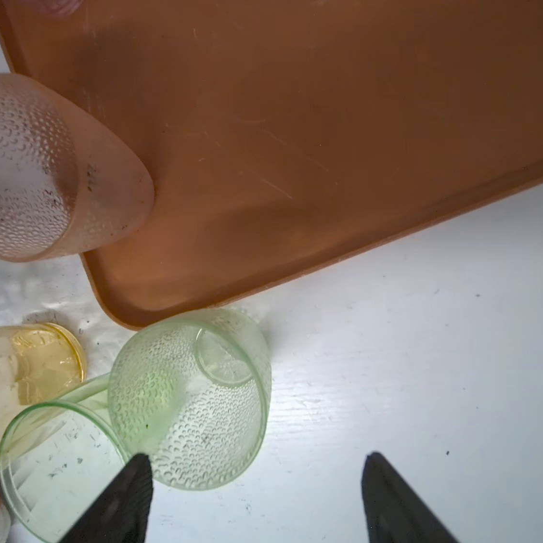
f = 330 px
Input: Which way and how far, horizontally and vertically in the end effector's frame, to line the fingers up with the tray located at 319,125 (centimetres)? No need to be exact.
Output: right 4 centimetres, then up 8 centimetres
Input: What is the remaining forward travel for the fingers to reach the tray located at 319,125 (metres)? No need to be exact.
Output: 0.14 metres
